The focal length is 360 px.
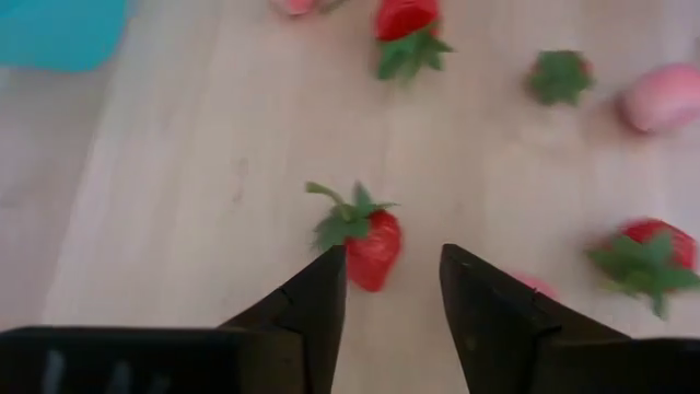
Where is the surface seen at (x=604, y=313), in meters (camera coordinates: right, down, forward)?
(0.109, 0.049, 0.152)

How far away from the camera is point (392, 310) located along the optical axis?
148 mm

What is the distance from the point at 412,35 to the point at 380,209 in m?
0.082

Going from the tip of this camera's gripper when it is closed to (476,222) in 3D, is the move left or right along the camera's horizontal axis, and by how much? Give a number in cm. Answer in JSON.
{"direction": "right", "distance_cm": 4.5}

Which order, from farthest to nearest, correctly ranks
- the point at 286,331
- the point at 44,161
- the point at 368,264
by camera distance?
the point at 44,161
the point at 368,264
the point at 286,331

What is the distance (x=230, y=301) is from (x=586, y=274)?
0.508ft

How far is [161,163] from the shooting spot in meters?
0.159

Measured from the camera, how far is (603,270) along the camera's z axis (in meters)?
0.148

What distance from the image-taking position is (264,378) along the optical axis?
45 mm

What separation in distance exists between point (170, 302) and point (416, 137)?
0.130 meters

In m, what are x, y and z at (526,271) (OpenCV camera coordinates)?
(0.076, 0.031, 0.155)

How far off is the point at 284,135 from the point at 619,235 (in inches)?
5.79

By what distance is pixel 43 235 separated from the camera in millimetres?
149

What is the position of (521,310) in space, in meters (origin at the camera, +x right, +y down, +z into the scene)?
(0.031, 0.020, 0.065)

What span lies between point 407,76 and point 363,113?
0.030 m

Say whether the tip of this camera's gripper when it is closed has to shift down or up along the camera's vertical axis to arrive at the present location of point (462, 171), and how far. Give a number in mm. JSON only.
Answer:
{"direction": "up", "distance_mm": 33}

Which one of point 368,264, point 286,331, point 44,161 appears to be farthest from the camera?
point 44,161

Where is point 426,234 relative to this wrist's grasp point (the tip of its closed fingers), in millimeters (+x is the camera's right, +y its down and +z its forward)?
(22, -4, 47)

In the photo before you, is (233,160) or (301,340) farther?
(233,160)

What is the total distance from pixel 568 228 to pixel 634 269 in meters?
0.030

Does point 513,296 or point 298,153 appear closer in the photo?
point 513,296

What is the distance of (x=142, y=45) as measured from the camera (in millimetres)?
174

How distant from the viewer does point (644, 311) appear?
0.153 metres

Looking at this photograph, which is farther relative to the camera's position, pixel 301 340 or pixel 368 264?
pixel 368 264

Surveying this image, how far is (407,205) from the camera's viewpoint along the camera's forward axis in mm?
160

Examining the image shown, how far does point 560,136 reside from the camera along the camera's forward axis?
172mm

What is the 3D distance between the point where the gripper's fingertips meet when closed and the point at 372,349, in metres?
0.054
